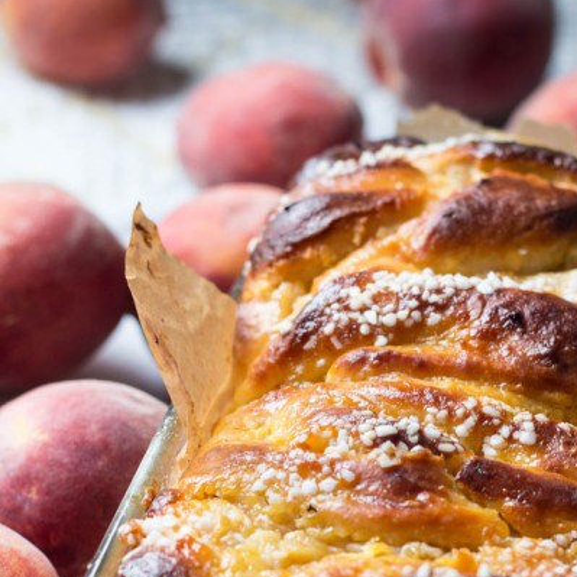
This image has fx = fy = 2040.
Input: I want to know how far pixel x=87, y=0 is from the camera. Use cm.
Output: 85.4 cm
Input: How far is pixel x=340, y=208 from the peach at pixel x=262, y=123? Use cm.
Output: 22.4 cm
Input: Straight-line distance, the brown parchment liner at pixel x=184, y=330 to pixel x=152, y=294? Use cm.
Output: 1.2 cm
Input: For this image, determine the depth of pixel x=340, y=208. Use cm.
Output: 56.2 cm
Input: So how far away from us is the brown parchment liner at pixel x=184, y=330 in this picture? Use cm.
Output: 53.2 cm
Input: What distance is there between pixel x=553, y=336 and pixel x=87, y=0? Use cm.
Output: 40.8 cm
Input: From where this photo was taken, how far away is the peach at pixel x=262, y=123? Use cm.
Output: 77.6 cm
